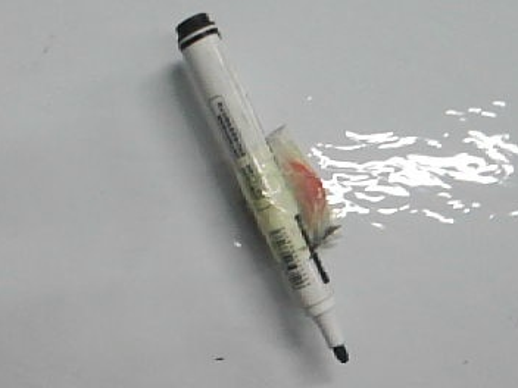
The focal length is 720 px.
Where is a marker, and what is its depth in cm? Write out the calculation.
Location: (233, 119)
Edge pixels: (188, 20), (344, 362)
Size in the image = √((344 − 188)² + (362 − 20)²) = 376 px
True size ≈ 13.5 cm
Distance from the camera = focal length × true size ÷ size in the image = 720 × 13.5 ÷ 376 = 25.9 cm
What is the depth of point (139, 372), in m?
0.289
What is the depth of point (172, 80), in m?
0.277
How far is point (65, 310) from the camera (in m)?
0.287
